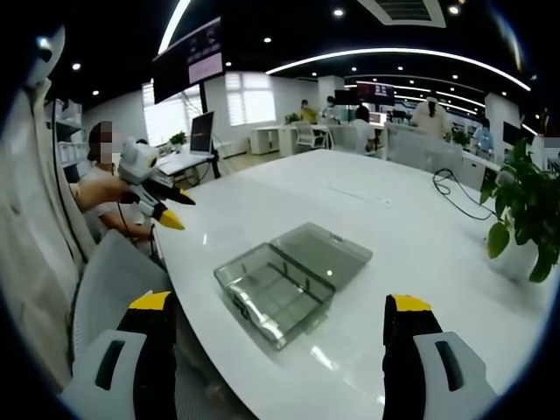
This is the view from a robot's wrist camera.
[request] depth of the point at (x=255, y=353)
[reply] 19.8 centimetres
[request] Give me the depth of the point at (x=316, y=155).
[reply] 114.2 centimetres
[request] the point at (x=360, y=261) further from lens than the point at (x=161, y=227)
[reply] No
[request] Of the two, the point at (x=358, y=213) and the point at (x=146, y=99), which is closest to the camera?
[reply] The point at (x=358, y=213)
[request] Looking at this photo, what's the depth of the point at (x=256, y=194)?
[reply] 65.9 centimetres
